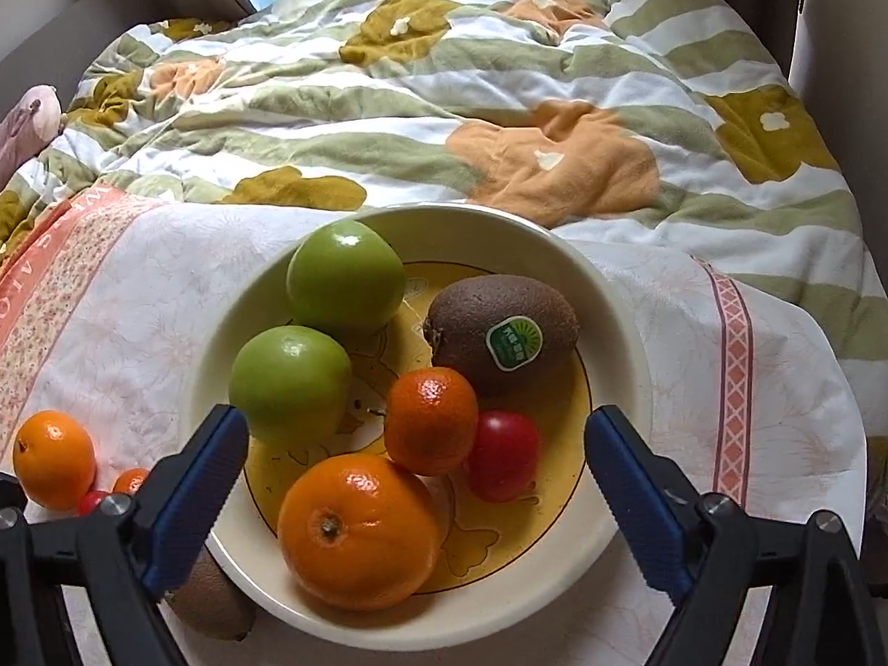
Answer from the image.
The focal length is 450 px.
To grasp the kiwi seen at (499, 329), the gripper must open about 58 mm.
